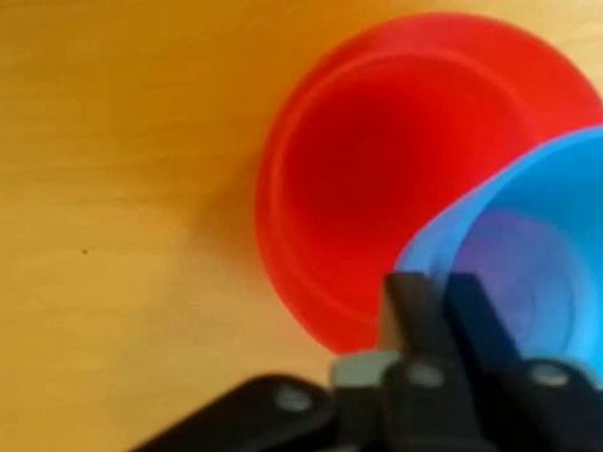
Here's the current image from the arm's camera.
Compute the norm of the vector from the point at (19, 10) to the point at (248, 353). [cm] 14.7 centimeters
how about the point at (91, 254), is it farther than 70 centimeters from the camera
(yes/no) No
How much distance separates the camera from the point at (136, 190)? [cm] 33.3 centimeters
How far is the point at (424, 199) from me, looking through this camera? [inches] 12.7 inches
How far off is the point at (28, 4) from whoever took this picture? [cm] 31.7 centimeters
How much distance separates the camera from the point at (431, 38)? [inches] 11.9 inches
